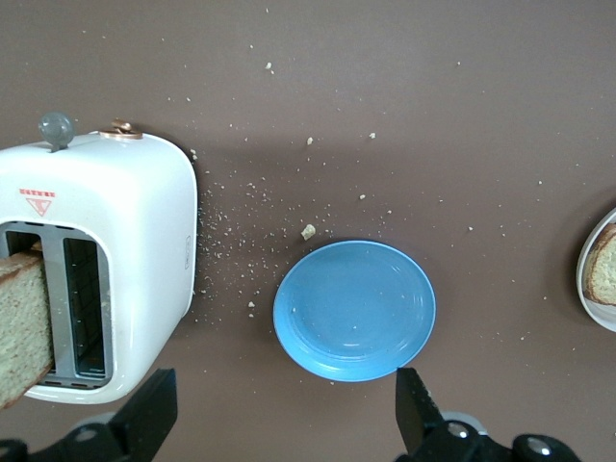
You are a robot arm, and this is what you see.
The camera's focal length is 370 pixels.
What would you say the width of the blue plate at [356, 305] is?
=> 19.9 centimeters
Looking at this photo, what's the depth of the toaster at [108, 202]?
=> 26.8 centimeters
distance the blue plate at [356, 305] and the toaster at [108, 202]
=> 31.0 centimeters
